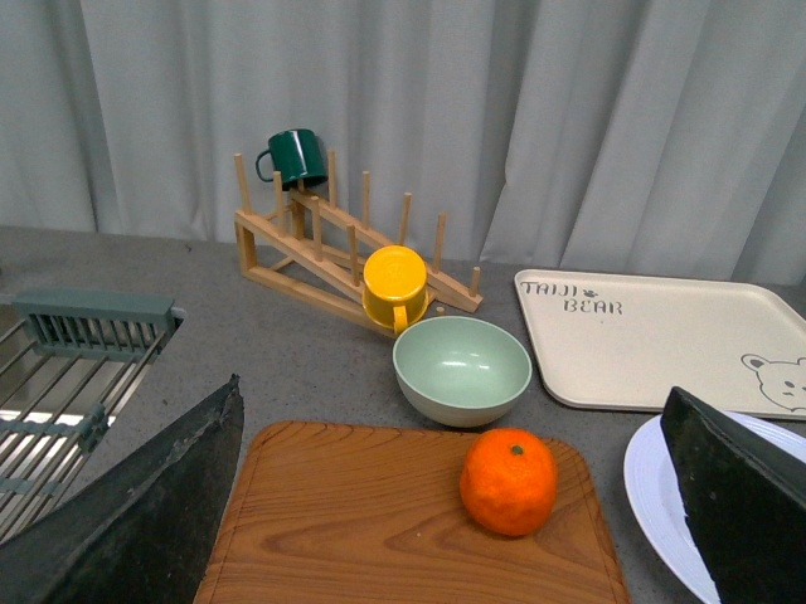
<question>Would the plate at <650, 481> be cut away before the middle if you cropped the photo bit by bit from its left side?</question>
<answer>No</answer>
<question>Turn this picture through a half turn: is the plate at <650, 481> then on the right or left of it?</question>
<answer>Left</answer>
